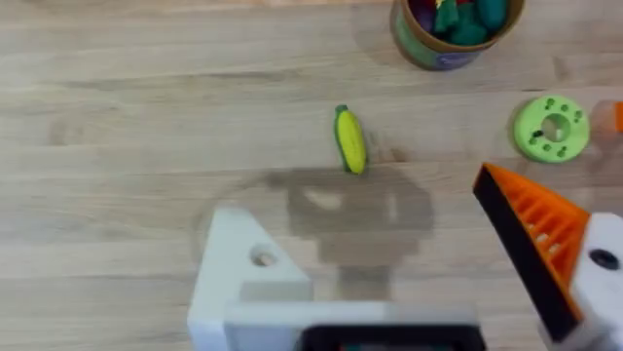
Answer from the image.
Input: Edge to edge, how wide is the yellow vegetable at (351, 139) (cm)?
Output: About 3.7 cm across.
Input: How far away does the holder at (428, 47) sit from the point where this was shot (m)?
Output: Roughly 0.452 m.
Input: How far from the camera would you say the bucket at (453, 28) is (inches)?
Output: Depth: 17.8 in.
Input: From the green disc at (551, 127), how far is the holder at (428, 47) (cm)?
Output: The distance is about 21.3 cm.
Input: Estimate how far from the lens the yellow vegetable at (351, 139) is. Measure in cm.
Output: Around 47.5 cm.
